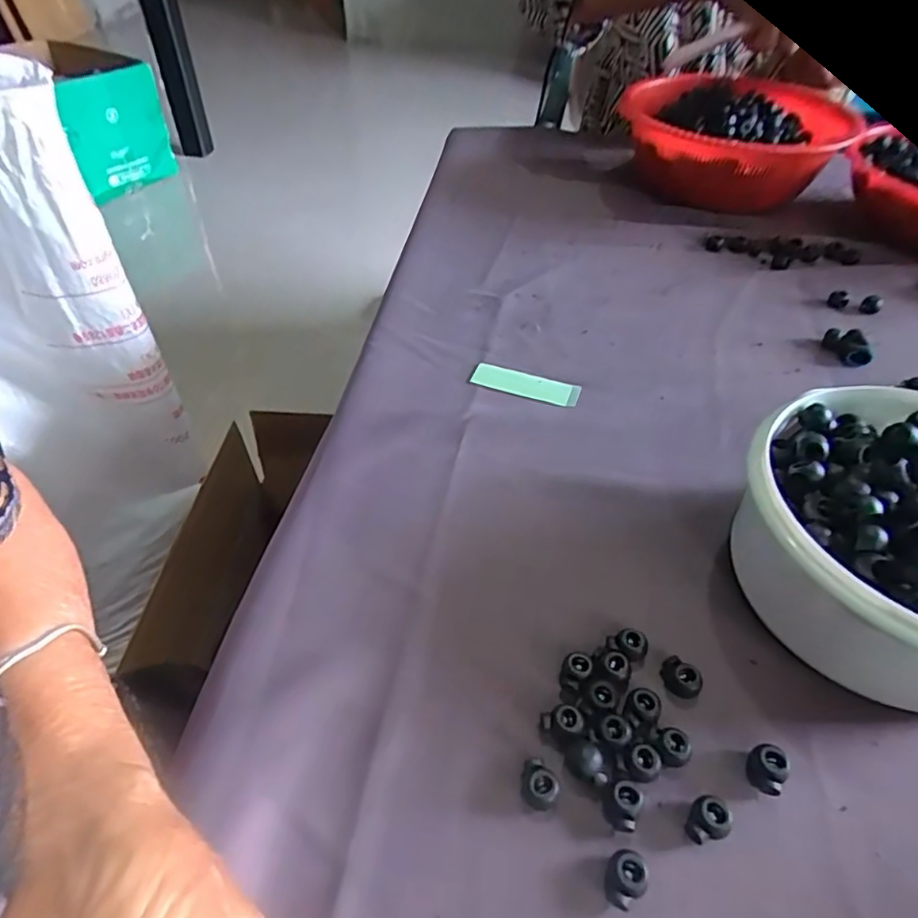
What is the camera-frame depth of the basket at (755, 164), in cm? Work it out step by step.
Edge pixels: (617, 109), (864, 128)
Actual size across the view ≈ 27.3 cm
Size in pixels = √((864 − 617)² + (128 − 109)²) = 248 px
Focal length ≈ 610 px
Depth = focal length × actual size ÷ size in pixels = 610 × 27.3 ÷ 248 = 67.1 cm
